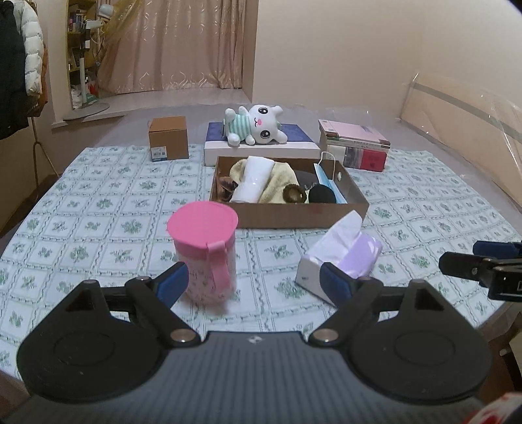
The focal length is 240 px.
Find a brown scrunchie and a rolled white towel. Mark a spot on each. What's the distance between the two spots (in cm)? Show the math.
Brown scrunchie: pixel (295, 194), depth ≈ 53.3 cm
Rolled white towel: pixel (253, 177), depth ≈ 49.2 cm
Difference in the image plane ≈ 9.9 cm
Depth difference = 53.3 − 49.2 = 4.1 cm
Total distance = √(difference in the image plane² + depth difference²) = √(9.9² + 4.1²) = 10.7 cm
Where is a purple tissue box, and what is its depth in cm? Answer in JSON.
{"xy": [343, 257], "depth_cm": 34.3}
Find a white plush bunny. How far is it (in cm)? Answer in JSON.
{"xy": [257, 125], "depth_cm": 68.3}
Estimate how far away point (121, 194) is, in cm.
56.3
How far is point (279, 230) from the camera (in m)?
0.500
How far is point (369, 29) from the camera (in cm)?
121.5
